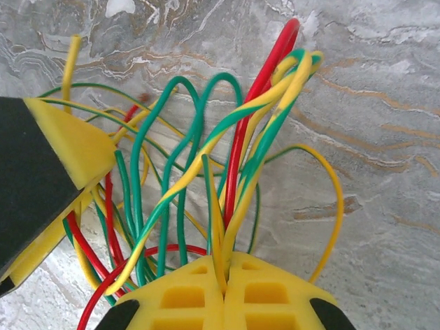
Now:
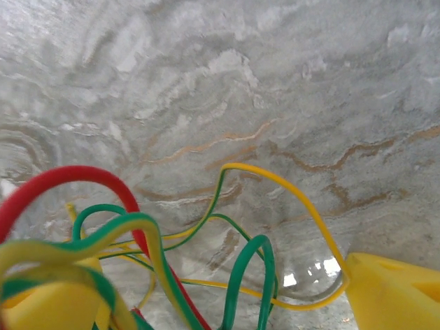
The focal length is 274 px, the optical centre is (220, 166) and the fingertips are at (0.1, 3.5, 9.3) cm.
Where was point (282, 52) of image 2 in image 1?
out of view
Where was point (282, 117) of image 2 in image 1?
out of view
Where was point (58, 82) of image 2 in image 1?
out of view
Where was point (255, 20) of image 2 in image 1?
out of view
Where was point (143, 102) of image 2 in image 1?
[373, 20]
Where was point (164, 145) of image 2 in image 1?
[355, 75]
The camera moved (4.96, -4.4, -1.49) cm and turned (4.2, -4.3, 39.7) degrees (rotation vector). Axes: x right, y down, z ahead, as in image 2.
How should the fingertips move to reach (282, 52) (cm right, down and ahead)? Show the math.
Same point in image 1: out of view, so can't triangulate
Estimated depth ~ 8.6 cm
Right of the camera = (x - centre x) * depth / focal length = (282 - 220) * 8.6 / 274 = 1.9 cm
Down from the camera = (y - centre y) * depth / focal length = (52 - 166) * 8.6 / 274 = -3.6 cm
From the fingertips = (right, down, depth) - fingertips = (1.9, -3.6, 8.6) - (0.1, 3.5, 9.3) = (1.8, -7.1, -0.7) cm
Would the fingertips close on that exact spot? no
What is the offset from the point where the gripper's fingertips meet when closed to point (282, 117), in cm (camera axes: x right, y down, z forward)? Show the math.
Same point in image 1: out of view, so can't triangulate
Estimated depth ~ 9.1 cm
Right of the camera = (x - centre x) * depth / focal length = (282 - 220) * 9.1 / 274 = 2.1 cm
Down from the camera = (y - centre y) * depth / focal length = (117 - 166) * 9.1 / 274 = -1.6 cm
From the fingertips = (right, down, depth) - fingertips = (2.1, -1.6, 9.1) - (0.1, 3.5, 9.3) = (2.0, -5.1, -0.2) cm
Would the fingertips close on that exact spot? no
